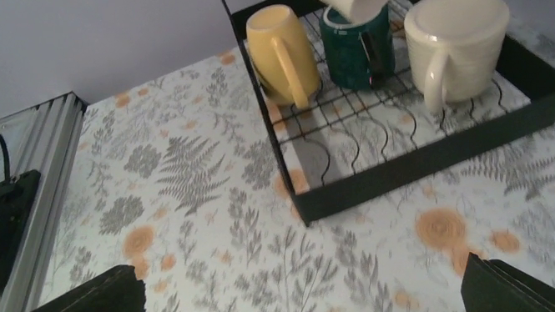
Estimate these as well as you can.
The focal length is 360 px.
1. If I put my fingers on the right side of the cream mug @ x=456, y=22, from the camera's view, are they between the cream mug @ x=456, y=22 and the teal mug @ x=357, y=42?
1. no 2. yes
1. no
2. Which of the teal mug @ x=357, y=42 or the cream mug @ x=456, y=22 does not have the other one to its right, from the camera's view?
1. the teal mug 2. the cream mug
2. the cream mug
